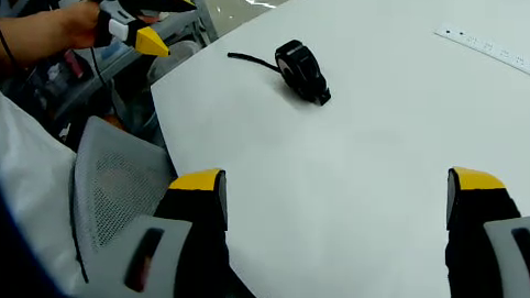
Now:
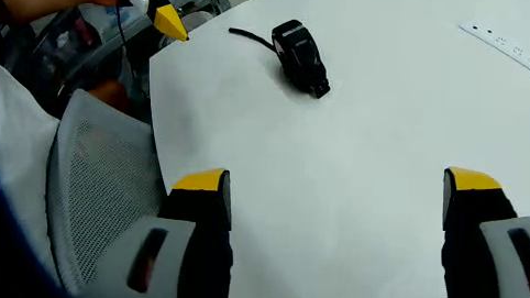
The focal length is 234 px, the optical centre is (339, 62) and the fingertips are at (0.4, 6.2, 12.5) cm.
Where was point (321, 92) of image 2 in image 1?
[324, 100]
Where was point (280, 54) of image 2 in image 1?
[285, 71]
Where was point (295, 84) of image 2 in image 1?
[301, 96]
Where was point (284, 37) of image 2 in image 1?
[288, 56]
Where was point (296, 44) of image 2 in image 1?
[300, 60]
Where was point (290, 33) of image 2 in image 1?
[294, 52]
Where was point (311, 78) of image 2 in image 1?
[315, 90]
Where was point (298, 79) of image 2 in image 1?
[304, 92]
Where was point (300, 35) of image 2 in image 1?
[302, 53]
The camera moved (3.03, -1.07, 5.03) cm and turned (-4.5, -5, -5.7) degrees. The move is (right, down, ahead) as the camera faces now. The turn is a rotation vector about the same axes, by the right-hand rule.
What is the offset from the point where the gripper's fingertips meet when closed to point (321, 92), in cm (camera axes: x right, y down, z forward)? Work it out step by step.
Same point in image 1: (324, 100)
Lens distortion: small
Corrected for the turn = (324, 100) rotated by (4.5, 5, 5.7) degrees = (342, 81)
Disparity in x = 342 − 321 = 21 px
Pixels from centre = 342 − 339 = 3 px
Depth = (focal length × move right − pixels from centre × move ahead) ÷ disparity = (234 × 3.03 − 3 × 5.03) ÷ 21 = (709.02 − 15.09) ÷ 21 = 693.93 ÷ 21 = 33.0 cm
Right of the camera = (x − centre x) × depth ÷ focal length = (321 − 339) × 33.0 ÷ 234 = -2.5 cm
Down from the camera = (y − centre y) × depth ÷ focal length = (92 − 62) × 33.0 ÷ 234 = 4.2 cm
Offset = (right, down, depth) − fingertips = (-2.5, 4.2, 33.0) − (0.4, 6.2, 12.5) = (-2.9, -2.0, 20.5) cm
Between the fingers? no
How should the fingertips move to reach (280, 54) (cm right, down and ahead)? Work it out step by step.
Same point in image 1: (285, 71)
Lens distortion: small
Corrected for the turn = (285, 71) rotated by (4.5, 5, 5.7) degrees = (306, 48)
Disparity in x = 306 − 280 = 26 px
Pixels from centre = 306 − 339 = -33 px
Depth = (focal length × move right − pixels from centre × move ahead) ÷ disparity = (234 × 3.03 − (-33) × 5.03) ÷ 26 = (709.02 − (-165.99)) ÷ 26 = 875.01 ÷ 26 = 33.7 cm
Right of the camera = (x − centre x) × depth ÷ focal length = (280 − 339) × 33.7 ÷ 234 = -8.5 cm
Down from the camera = (y − centre y) × depth ÷ focal length = (54 − 62) × 33.7 ÷ 234 = -1.2 cm
Offset = (right, down, depth) − fingertips = (-8.5, -1.2, 33.7) − (0.4, 6.2, 12.5) = (-8.9, -7.4, 21.2) cm
Between the fingers? no
